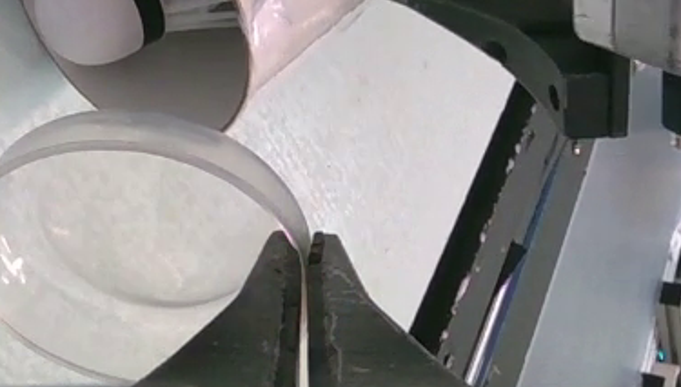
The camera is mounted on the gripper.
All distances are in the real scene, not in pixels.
dist the point at (215, 178) to the point at (88, 355)?

approximately 47 millimeters

How far are the point at (264, 360) and the point at (293, 188) from each other?

approximately 195 millimeters

The point at (68, 11) from the point at (574, 46), distance?

approximately 129 millimeters

Measured from the camera, is the point at (88, 355) farther than the point at (445, 200)?

no

If I'm looking through this camera, how far away is the point at (574, 46)?

approximately 208 millimeters

What's nearer the camera in this picture, the point at (264, 360) or the point at (293, 188)?

the point at (264, 360)

How far away does the point at (68, 11) sit from the point where this was shot?

approximately 153 millimeters

